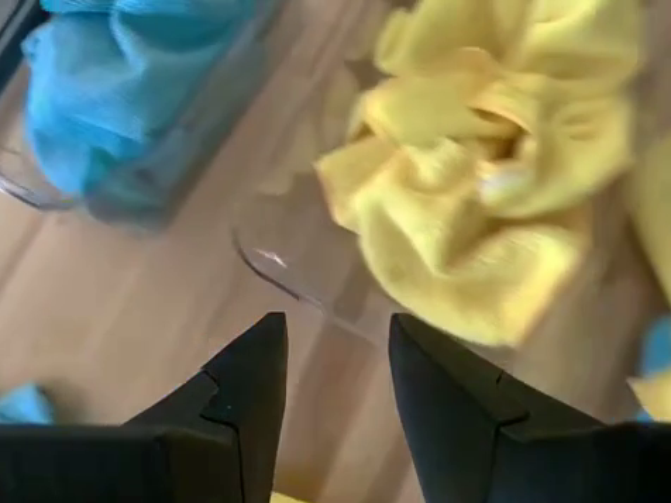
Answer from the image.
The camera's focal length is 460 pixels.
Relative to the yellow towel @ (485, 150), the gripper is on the left.
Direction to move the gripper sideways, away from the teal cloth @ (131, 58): right.
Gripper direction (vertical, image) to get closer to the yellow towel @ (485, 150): up.
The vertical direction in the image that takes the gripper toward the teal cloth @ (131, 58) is up.
